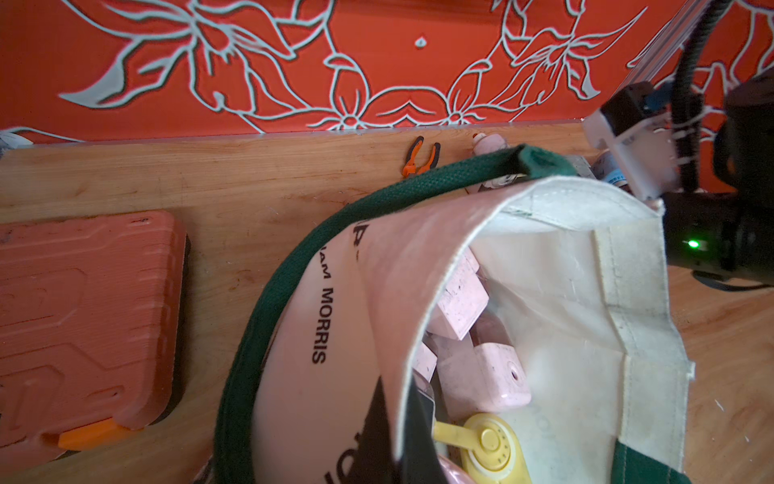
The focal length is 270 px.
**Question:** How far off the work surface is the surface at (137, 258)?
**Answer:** 2.1 in

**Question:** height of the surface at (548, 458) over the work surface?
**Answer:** 1.8 in

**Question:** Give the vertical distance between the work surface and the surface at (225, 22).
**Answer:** 5.7 in

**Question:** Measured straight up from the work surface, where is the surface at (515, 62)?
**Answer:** 4.3 in

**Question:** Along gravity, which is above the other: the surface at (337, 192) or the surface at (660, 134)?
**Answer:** the surface at (660, 134)

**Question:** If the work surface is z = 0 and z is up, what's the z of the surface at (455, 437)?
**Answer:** 3.2 in

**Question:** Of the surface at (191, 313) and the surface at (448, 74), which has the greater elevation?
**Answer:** the surface at (448, 74)

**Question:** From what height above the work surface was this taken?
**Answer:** 12.1 in

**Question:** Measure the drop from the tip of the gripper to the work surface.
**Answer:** 7.9 in

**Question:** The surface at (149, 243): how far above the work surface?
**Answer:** 2.1 in

